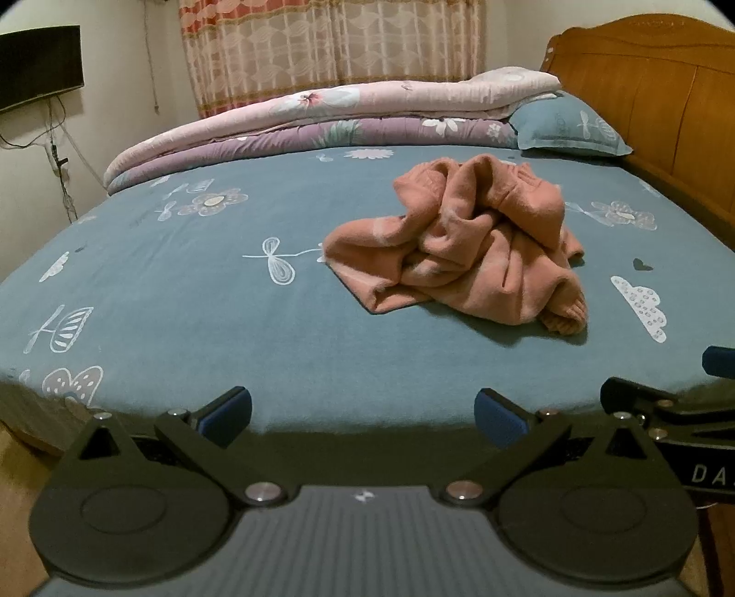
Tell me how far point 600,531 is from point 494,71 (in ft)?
5.17

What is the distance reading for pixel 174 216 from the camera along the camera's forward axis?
69.5cm

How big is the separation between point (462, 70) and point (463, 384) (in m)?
2.67

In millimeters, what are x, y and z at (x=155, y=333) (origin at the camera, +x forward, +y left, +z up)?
(377, 265, -31)

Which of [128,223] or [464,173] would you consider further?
[128,223]

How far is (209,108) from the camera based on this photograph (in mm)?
2230

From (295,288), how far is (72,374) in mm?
333

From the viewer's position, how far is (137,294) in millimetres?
453

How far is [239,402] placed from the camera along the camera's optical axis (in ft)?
0.43

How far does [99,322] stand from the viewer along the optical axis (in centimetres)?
40.3

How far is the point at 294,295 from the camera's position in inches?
16.40

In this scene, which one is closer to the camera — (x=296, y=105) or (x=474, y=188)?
(x=474, y=188)

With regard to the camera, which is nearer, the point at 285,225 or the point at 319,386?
the point at 319,386

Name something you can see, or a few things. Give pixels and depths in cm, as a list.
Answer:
- bed (193,285): 45.7 cm

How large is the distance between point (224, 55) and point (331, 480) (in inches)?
114.84

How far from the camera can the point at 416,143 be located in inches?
41.08

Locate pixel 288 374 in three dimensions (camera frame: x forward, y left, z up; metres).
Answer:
(0.323, 0.073, -0.063)

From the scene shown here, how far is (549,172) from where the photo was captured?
2.555 ft
